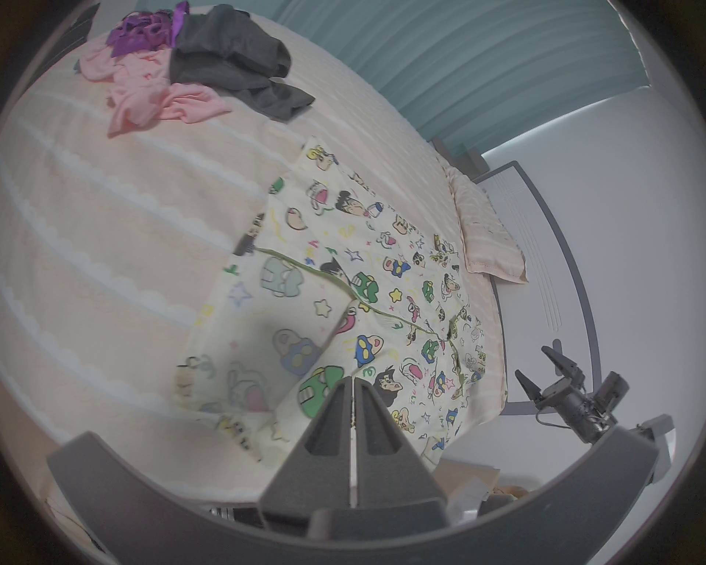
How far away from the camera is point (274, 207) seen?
20.5cm

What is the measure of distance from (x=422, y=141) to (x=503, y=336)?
109.8 centimetres

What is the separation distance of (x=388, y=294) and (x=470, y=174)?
4.871 ft

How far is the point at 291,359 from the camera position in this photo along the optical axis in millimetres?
171

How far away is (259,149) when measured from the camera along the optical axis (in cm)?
21.1

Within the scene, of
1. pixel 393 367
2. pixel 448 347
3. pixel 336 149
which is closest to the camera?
pixel 393 367

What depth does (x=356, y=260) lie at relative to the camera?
0.263 metres

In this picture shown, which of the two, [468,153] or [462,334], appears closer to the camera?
[462,334]

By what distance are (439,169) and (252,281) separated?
1.037 m

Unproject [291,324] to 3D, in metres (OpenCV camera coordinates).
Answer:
(-0.060, 0.042, 0.184)

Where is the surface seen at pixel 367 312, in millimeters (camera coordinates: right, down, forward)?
(20, 39, 246)

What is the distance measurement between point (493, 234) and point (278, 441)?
99.7 cm

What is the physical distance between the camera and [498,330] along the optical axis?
28.99 inches

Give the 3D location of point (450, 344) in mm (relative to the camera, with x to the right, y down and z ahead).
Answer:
(218, 138, 381)

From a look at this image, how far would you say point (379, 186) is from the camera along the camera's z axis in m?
0.375

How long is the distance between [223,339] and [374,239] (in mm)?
246

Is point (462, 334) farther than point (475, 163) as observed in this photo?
No

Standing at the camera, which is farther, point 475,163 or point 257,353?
point 475,163

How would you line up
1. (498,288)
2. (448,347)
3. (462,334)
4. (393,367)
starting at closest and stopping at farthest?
1. (393,367)
2. (448,347)
3. (462,334)
4. (498,288)

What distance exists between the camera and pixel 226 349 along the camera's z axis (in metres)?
0.138

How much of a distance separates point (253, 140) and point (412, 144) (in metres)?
0.746

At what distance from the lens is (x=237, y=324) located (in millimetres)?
151

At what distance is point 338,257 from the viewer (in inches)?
9.59
